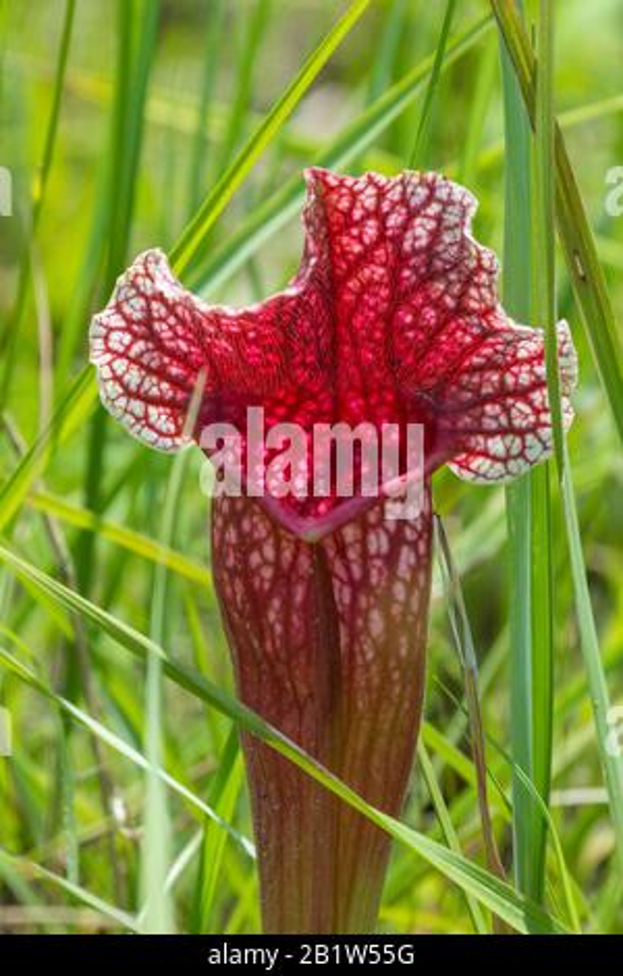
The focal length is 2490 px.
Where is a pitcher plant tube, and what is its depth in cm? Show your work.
Location: (335, 549)
Endpoints: (310, 929), (354, 181)
Apparent size = sqrt((354 - 310)**2 + (929 - 181)**2) = 749 px
Real size ~ 13.0 cm
Depth = focal length * real size / apparent size = 2490 * 13.0 / 749 = 43.2 cm
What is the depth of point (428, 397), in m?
0.438
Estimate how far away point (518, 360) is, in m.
0.432
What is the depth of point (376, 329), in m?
0.437
